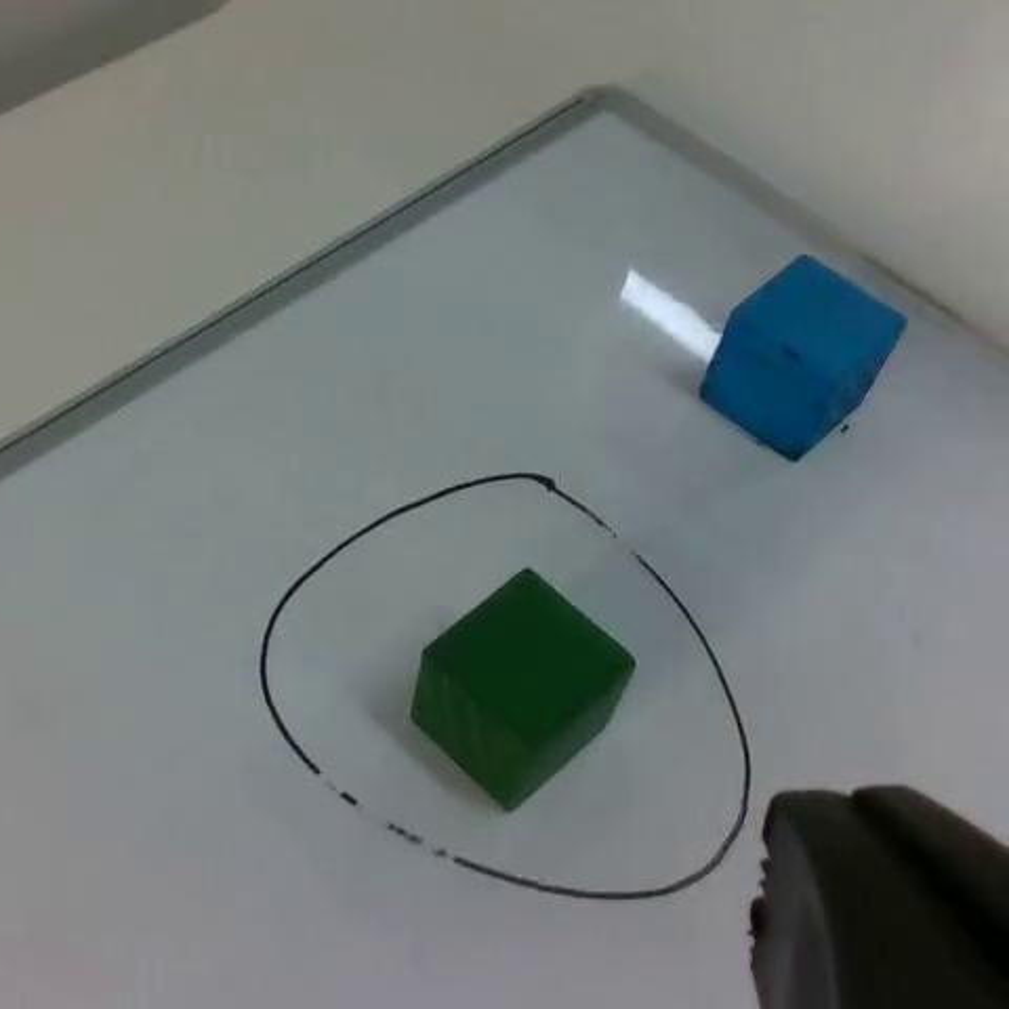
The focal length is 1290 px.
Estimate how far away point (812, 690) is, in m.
0.459
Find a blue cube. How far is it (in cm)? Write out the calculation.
Position in the image: (799, 356)
Edge pixels: (747, 432), (846, 280)
Size in pixels = sqrt((846 - 747)**2 + (432 - 280)**2) = 181 px
Real size ~ 6.8 cm
Depth = focal length * real size / size in pixels = 1290 * 6.8 / 181 = 48.5 cm
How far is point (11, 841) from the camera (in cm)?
41.9
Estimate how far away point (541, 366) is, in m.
0.547
